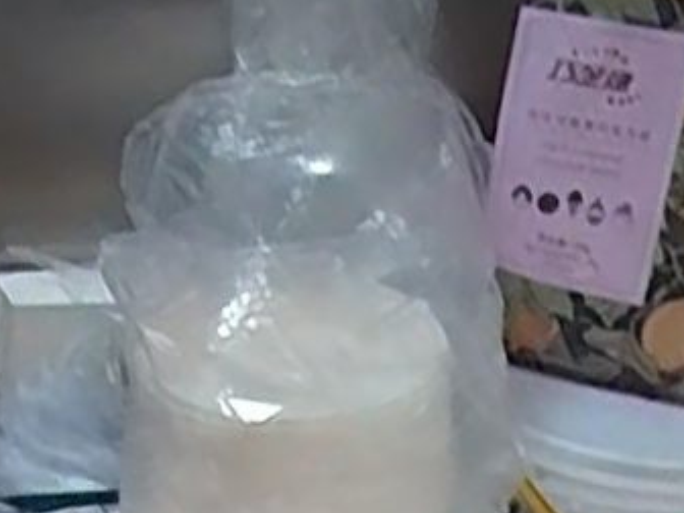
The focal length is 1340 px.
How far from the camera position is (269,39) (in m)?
0.82

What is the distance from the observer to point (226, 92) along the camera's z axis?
699mm

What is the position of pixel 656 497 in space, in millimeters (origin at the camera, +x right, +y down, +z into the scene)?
(170, 130, 729)

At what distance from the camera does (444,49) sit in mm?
824

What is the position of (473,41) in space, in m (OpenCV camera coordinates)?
(0.081, -0.132, 0.818)

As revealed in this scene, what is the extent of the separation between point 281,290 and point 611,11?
33.1 centimetres

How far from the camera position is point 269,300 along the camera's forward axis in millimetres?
538

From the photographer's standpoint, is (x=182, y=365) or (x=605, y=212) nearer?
(x=182, y=365)

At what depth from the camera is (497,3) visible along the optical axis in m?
0.80

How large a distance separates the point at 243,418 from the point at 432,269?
0.19 m

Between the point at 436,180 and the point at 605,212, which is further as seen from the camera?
the point at 605,212

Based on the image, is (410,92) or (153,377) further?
(410,92)

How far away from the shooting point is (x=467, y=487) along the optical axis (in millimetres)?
613

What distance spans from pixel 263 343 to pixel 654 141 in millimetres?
323

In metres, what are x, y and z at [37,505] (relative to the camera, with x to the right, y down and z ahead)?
(-0.158, 0.130, 0.700)

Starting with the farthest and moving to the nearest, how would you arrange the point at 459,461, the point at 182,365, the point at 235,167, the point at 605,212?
the point at 605,212 > the point at 235,167 > the point at 459,461 > the point at 182,365

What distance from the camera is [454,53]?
82.3cm

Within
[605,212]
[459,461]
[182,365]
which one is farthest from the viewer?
[605,212]

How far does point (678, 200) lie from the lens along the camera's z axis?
75.4cm

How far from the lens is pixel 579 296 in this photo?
30.95 inches

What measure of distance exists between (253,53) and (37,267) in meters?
0.19

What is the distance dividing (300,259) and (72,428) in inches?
9.41

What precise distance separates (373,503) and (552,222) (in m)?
0.28
